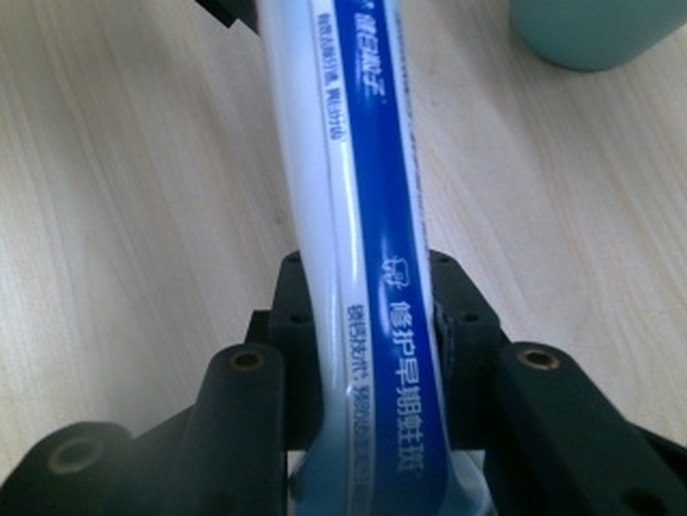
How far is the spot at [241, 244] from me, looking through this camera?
197 millimetres
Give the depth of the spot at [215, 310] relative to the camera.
192 millimetres
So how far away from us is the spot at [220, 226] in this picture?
197 millimetres
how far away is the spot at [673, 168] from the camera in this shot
206 millimetres
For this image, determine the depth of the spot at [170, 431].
67 millimetres
